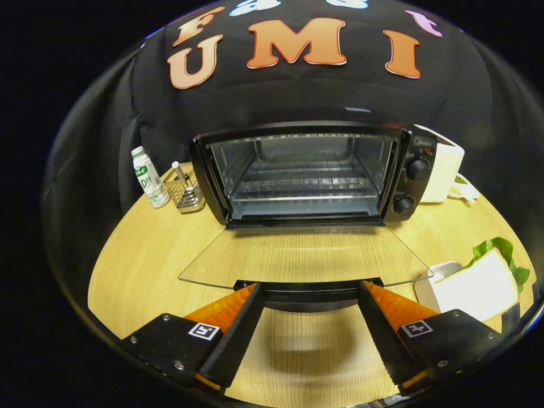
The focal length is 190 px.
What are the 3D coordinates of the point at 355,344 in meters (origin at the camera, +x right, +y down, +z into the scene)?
(0.085, 0.189, 0.138)

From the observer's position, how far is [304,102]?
0.55 meters

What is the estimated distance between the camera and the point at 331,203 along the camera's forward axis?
11.53 inches

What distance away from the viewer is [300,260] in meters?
0.26

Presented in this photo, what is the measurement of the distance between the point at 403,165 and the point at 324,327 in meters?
0.25

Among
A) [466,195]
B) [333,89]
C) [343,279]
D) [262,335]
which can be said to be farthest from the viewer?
[333,89]

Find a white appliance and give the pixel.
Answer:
[445, 170]

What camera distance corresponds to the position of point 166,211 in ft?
1.42

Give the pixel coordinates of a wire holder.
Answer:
[185,190]

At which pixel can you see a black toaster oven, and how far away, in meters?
(309,173), 0.394 meters

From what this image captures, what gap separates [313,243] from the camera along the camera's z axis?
28.2 cm

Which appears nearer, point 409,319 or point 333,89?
point 409,319

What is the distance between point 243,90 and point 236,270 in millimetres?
653

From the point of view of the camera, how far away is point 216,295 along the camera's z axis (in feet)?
0.76

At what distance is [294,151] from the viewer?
436mm

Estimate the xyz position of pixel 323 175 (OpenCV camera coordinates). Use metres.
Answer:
(0.106, -0.068, 0.375)

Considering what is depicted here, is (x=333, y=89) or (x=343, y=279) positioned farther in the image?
(x=333, y=89)

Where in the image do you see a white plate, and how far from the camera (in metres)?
(430, 280), 0.142 metres

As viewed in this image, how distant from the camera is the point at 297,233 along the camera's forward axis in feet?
1.00

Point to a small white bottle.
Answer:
(149, 177)

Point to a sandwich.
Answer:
[476, 286]

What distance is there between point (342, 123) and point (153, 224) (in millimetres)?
466

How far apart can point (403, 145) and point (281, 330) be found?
300mm
